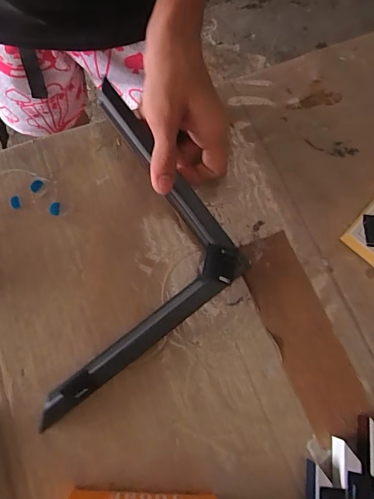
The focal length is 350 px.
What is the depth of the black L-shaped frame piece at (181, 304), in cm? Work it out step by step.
Opposite edges: (107, 79), (42, 433)
True size ≈ 28.4 cm
Size in pixels = √((107 - 42)² + (433 - 79)²) = 360 px
Depth = focal length × true size / size in pixels = 350 × 28.4 / 360 = 27.6 cm
